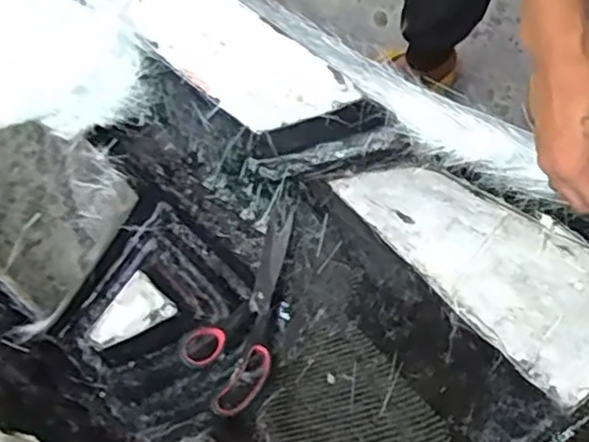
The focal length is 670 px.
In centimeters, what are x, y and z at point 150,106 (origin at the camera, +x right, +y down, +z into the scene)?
(-16.9, -14.1, 84.7)

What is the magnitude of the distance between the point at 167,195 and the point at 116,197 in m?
0.07

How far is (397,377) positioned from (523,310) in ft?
0.49

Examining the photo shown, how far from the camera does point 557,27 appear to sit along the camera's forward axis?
42.7 cm

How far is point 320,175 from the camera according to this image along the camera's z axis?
0.79 m

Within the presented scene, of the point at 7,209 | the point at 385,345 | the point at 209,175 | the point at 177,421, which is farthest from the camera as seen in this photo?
the point at 7,209

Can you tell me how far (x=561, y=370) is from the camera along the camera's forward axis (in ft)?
1.38

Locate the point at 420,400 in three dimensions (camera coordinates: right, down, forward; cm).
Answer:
(10.6, 14.7, 54.3)

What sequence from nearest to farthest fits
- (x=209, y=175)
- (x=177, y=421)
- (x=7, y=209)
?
(x=177, y=421) < (x=209, y=175) < (x=7, y=209)

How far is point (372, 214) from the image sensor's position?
0.63 m

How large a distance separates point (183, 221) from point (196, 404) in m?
0.21

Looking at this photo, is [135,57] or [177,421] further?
[135,57]

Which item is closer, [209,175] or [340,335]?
[340,335]

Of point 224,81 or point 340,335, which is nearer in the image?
point 340,335

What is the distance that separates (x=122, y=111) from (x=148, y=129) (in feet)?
0.12

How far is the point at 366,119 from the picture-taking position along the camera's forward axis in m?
0.73

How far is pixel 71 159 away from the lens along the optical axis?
45.37 inches

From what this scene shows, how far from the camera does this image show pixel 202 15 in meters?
0.81

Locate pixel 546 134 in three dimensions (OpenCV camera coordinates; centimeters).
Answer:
(19.1, -6.5, 47.7)

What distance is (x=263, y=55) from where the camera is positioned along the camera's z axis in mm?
769

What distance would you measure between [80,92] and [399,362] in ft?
1.63

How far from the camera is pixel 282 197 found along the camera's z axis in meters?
0.79

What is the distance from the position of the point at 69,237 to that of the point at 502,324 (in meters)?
0.81
